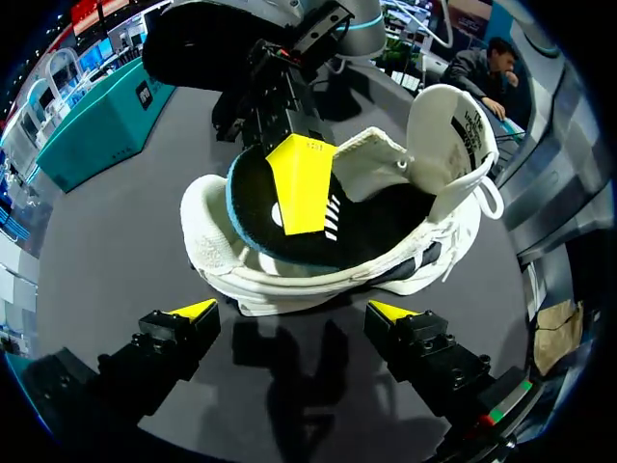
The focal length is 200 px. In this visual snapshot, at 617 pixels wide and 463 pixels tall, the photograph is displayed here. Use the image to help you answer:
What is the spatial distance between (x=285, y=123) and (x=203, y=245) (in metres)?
0.061

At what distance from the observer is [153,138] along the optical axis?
276 mm

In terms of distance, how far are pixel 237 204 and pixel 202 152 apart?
0.230 metres

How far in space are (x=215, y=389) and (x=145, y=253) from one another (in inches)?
6.61

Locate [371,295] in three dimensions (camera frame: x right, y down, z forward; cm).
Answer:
(6.6, 6.1, 18.0)

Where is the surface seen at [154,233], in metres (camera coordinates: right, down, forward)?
(-0.176, 0.003, 0.198)

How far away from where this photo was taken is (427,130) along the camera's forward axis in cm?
9.1

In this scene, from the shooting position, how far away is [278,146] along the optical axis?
0.078 m

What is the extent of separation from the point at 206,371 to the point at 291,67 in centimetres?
24.0

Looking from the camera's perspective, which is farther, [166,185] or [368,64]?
[368,64]

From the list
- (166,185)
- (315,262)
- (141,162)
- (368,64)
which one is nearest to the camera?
(315,262)

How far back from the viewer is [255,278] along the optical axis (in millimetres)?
95

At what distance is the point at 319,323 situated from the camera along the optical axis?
6.62 inches

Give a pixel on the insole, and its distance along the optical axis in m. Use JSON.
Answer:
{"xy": [253, 207], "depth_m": 0.085}

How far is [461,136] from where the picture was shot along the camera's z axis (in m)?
0.079

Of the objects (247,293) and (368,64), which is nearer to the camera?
(247,293)

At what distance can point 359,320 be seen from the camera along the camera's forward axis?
0.169m

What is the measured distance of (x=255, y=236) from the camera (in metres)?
0.084
